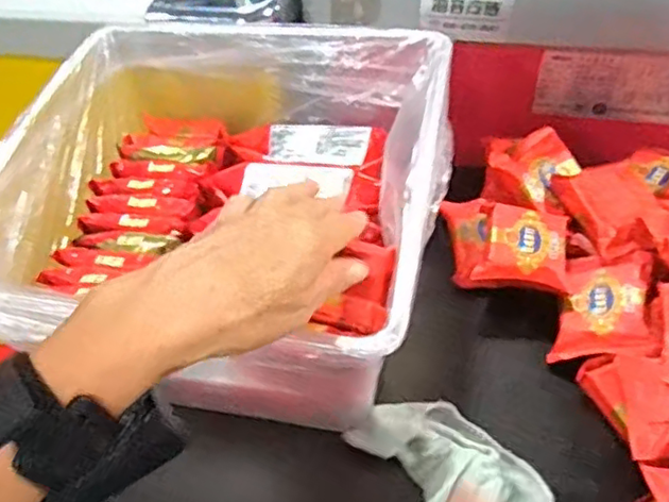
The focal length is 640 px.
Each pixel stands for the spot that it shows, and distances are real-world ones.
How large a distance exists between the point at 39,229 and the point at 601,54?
0.471 m

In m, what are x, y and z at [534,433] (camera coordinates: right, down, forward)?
(0.140, 0.128, 0.442)

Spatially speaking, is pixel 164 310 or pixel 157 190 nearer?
pixel 164 310

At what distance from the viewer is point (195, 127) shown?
1.886ft

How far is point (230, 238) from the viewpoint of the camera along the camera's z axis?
0.943 ft

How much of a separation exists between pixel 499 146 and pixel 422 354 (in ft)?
0.708

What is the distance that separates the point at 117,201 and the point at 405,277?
10.70 inches

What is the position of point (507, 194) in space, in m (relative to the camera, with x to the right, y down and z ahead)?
(0.145, -0.047, 0.547)

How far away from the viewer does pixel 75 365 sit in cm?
23.4

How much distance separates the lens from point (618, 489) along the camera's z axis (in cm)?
40.3

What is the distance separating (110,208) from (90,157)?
0.193 feet

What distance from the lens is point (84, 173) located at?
0.522m

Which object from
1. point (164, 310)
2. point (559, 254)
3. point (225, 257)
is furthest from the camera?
point (559, 254)

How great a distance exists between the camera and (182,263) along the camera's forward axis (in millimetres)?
265

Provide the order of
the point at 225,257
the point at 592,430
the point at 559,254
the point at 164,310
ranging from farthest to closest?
the point at 559,254, the point at 592,430, the point at 225,257, the point at 164,310

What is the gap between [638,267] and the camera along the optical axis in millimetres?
470

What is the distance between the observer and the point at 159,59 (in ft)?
1.858

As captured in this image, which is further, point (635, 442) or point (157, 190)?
point (157, 190)

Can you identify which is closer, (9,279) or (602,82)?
(9,279)

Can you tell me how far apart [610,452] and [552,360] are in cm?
7.2

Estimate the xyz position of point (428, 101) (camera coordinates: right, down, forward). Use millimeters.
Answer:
(63, -100, 442)

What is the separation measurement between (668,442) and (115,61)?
0.511 metres

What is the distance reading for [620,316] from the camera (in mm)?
445
